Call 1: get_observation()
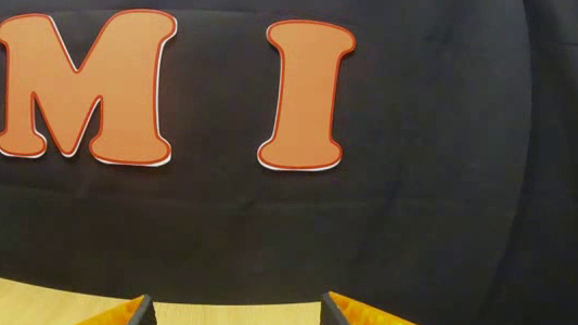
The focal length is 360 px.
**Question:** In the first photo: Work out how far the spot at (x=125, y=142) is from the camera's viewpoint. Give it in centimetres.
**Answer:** I'd estimate 55.6 centimeters.

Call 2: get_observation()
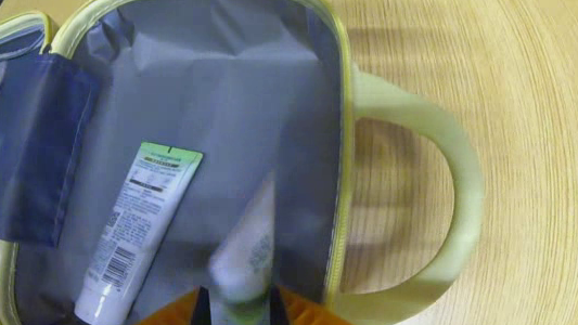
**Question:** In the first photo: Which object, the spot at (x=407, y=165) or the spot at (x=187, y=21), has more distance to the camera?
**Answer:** Farther: the spot at (x=407, y=165)

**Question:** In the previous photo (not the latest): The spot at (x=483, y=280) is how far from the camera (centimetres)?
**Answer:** 71.8 centimeters or so.

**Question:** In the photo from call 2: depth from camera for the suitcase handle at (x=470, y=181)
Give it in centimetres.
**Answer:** The suitcase handle at (x=470, y=181) sits about 15.0 centimeters away.

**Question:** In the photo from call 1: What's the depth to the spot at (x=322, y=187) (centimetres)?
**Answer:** Somewhere near 66.8 centimeters.

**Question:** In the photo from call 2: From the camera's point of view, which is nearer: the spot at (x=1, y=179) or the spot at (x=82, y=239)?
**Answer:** the spot at (x=1, y=179)

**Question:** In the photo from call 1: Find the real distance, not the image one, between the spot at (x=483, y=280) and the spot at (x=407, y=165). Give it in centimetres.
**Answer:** 39.8 centimeters or so.

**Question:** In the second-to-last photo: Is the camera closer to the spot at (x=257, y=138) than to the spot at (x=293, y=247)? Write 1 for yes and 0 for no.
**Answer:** 1

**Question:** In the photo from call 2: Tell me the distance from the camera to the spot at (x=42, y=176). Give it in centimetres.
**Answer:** Roughly 19.5 centimeters from the viewpoint.

